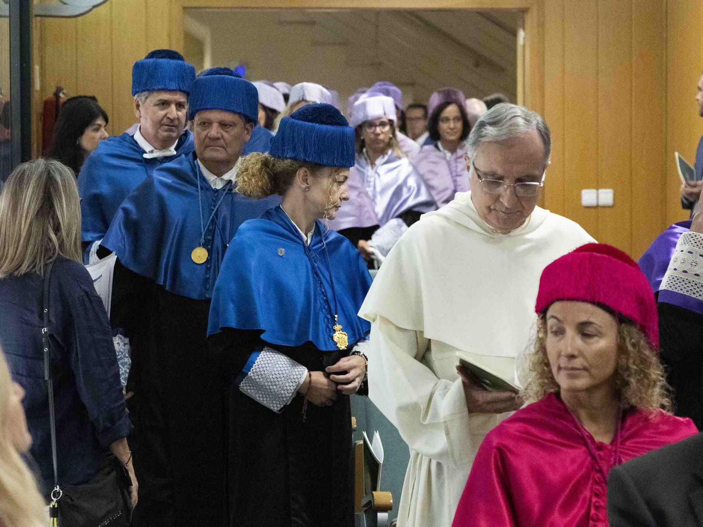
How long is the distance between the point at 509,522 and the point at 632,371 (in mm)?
417

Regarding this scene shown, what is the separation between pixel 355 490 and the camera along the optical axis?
10.5 ft

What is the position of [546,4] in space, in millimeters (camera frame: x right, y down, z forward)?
(1424, -1886, 7562)

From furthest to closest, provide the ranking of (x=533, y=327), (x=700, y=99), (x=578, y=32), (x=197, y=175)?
1. (x=578, y=32)
2. (x=700, y=99)
3. (x=197, y=175)
4. (x=533, y=327)

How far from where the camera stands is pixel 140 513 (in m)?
3.51

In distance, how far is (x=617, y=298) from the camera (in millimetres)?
2151

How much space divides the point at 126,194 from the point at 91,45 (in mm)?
3482

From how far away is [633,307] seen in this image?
216 centimetres

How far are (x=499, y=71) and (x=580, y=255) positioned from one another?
37.9 feet

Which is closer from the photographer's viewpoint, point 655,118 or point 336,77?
point 655,118

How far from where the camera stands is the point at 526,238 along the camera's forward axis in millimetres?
2677

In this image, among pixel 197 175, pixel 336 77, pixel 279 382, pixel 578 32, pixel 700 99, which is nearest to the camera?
pixel 279 382

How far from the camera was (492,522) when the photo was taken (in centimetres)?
203

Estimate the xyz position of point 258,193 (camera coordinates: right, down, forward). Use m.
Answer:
(-0.28, -0.21, 3.18)

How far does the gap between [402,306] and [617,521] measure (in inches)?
47.2

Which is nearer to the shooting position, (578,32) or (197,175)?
(197,175)

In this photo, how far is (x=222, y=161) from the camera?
3575 mm

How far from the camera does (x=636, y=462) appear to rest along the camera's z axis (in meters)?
1.46

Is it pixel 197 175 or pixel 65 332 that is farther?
pixel 197 175

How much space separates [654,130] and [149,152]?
4.60m

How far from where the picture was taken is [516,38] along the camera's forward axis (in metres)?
12.3

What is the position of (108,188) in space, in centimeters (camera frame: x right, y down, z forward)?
(-97, -30, 417)

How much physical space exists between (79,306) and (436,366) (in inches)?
41.6
